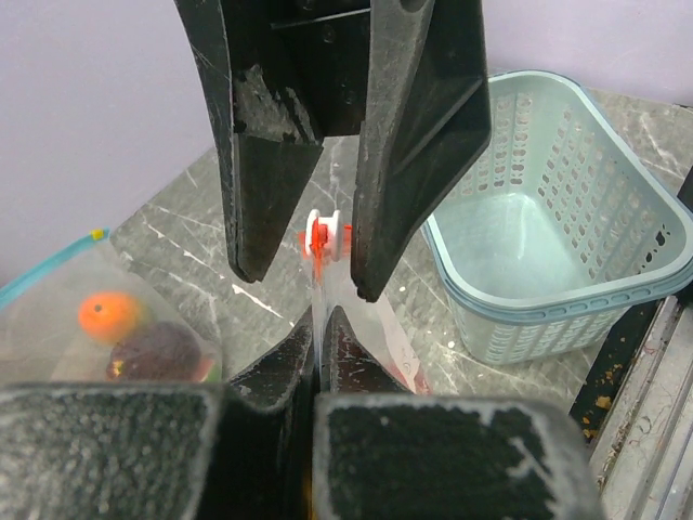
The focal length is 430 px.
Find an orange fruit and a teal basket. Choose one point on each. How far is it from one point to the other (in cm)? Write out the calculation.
Orange fruit: pixel (109, 316), depth ≈ 42.7 cm
Teal basket: pixel (557, 235), depth ≈ 52.5 cm
Gap in the image plane ≈ 51.1 cm
Depth gap = 52.5 − 42.7 = 9.8 cm
Straight-line distance = √(gap in the image plane² + depth gap²) = √(51.1² + 9.8²) = 52.0 cm
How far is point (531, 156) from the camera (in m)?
0.53
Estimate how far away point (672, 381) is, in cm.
41.6
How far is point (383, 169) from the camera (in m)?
0.11
